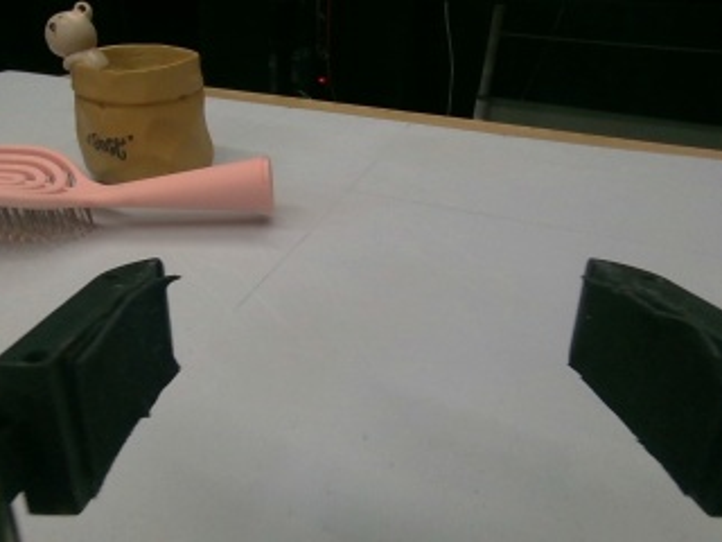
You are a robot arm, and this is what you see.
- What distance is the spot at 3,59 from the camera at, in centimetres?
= 100.6
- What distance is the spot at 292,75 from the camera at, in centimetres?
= 194.2
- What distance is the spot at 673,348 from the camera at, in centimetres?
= 7.5
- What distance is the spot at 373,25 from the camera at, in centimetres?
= 168.4
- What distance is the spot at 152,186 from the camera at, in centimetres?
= 25.6
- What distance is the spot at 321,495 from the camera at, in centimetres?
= 14.3
